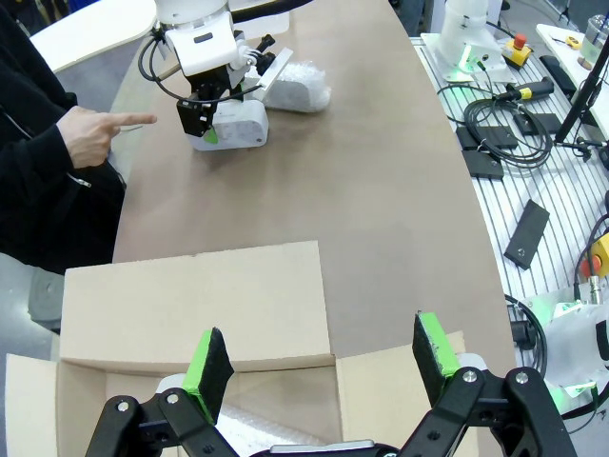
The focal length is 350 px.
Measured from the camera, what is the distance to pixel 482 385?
3.40 inches

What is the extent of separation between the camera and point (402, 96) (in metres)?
0.602

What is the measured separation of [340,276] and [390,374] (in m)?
0.192

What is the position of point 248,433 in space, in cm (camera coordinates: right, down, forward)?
(-5.6, 20.8, 31.0)

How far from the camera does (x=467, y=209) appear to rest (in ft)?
1.604

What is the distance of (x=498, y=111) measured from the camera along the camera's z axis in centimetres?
74.7

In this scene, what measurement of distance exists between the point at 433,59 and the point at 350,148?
562 mm

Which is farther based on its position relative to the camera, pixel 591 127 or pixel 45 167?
pixel 591 127

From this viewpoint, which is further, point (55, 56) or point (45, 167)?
point (55, 56)

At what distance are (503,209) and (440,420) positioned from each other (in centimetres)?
68.7

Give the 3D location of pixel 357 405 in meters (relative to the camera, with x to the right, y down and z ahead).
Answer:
(0.051, 0.163, 0.294)

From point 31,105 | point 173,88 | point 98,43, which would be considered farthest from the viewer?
point 98,43

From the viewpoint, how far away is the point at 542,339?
47.0cm

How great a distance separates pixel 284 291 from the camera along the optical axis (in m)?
0.347

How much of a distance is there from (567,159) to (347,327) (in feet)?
2.359

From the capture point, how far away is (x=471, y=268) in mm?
449

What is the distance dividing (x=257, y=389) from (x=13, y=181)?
0.478m

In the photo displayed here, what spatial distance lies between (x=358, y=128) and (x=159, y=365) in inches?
18.86

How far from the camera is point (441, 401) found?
0.268 ft

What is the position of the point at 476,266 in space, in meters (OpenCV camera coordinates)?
(0.248, 0.048, 0.450)

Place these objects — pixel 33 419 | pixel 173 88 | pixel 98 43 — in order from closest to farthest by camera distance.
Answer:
pixel 33 419 → pixel 173 88 → pixel 98 43

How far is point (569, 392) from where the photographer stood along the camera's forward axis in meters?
0.429

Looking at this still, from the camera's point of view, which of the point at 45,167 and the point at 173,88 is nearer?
the point at 45,167
